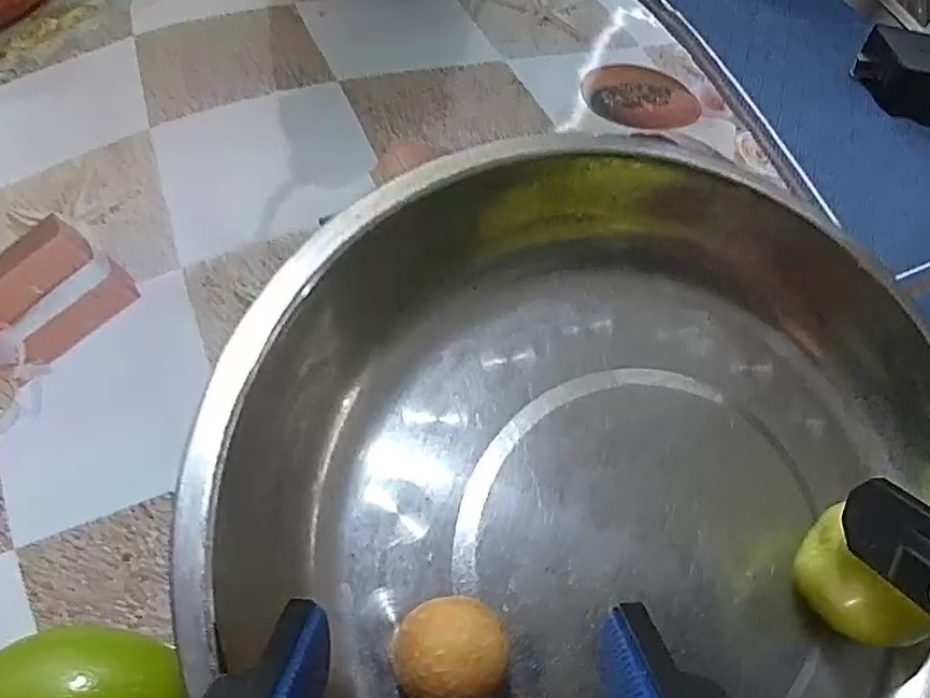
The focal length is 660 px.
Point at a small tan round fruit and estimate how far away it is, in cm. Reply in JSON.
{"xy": [449, 642], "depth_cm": 13.4}
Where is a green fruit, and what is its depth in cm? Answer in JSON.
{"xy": [862, 608], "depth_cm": 14.8}
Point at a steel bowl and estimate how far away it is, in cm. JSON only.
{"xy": [557, 380], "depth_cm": 18.1}
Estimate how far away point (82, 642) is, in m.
0.116
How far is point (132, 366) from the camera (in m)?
0.162
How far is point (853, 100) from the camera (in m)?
0.267
